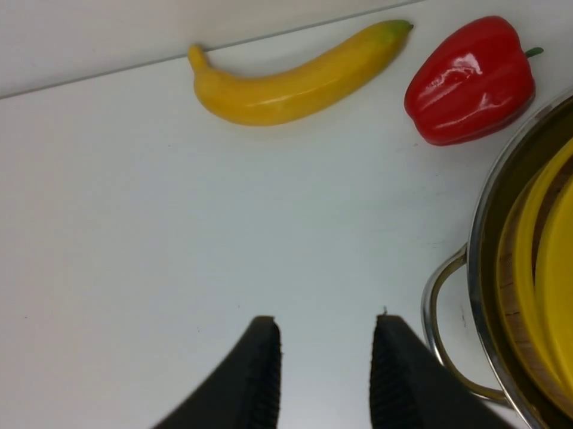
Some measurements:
Operator: How far off is the point seen at (520, 269) from the point at (436, 288)? Round it.
Robot: 5 centimetres
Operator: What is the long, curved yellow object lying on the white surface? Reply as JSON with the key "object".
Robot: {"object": "banana"}
Operator: please estimate depth for the point at (3, 127)
Round it.
Robot: 51 centimetres
Operator: depth of the point seen at (520, 269)
Round it.
Robot: 31 centimetres
Operator: Give an estimate of the distance between the point at (391, 134) and the point at (325, 43). Round it.
Robot: 10 centimetres
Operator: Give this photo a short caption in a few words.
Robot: Play food and a metal pot on a white table
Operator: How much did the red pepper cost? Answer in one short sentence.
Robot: I can't tell from the photo what the red pepper cost.
